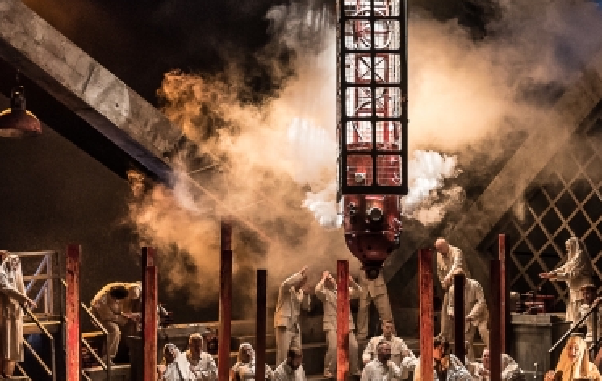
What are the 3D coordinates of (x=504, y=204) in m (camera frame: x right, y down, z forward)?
(2.51, 0.17, 17.46)

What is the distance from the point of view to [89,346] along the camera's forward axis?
14.1m

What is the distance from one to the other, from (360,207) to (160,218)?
379 centimetres

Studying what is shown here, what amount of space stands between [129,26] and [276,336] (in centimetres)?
460

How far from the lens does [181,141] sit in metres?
16.7

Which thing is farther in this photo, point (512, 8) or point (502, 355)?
point (512, 8)

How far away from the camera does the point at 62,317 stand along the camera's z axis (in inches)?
575

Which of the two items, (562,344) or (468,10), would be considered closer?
(562,344)

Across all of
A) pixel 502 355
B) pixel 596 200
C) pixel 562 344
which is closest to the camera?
pixel 502 355

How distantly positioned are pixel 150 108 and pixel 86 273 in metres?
2.27

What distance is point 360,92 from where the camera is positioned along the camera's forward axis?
14046 mm

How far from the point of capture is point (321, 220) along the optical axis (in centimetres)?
1715

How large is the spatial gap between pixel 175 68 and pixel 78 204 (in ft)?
6.73

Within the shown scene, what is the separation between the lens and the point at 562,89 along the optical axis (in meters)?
17.2

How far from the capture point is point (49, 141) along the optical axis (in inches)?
681

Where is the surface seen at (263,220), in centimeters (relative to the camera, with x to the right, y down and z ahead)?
(-45, 36, 1715)

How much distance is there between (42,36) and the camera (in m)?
15.7

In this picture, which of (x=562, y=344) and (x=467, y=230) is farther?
(x=467, y=230)

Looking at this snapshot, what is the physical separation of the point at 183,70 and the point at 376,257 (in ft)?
13.5

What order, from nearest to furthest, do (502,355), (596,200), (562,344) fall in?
(502,355) < (562,344) < (596,200)

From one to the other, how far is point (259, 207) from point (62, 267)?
247cm

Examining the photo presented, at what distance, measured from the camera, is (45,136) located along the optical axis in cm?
1729

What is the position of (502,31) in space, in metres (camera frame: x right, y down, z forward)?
(2.45, -1.93, 17.19)
